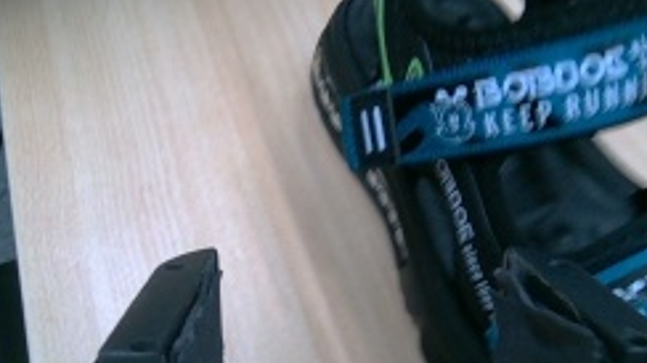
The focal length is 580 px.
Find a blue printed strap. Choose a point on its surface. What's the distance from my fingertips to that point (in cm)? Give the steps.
Where the fingertips would meet: pixel (357, 282), depth: about 11.2 cm
Blue printed strap: pixel (536, 96), depth: about 13.1 cm
Forward = object depth - fingertip depth = 13.1 - 11.2 = 1.9 cm
Right of the fingertips: about 4.2 cm
Down from the fingertips: about -4.1 cm
Straight-line distance = sqrt(forward^2 + right^2 + down^2) = sqrt(1.9^2 + 4.2^2 + (-4.1)^2) = 6.2 cm
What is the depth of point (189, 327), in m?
0.079
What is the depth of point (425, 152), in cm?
14.2
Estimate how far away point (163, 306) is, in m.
0.082
